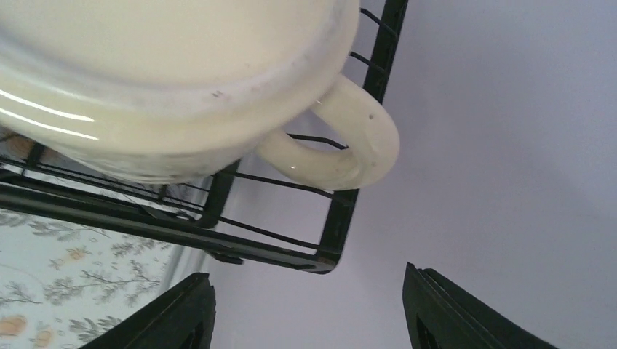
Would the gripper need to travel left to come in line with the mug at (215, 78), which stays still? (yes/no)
Yes
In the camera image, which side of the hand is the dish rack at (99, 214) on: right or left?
left
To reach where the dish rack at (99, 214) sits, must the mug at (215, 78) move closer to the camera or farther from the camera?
farther
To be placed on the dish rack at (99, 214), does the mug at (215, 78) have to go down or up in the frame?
down
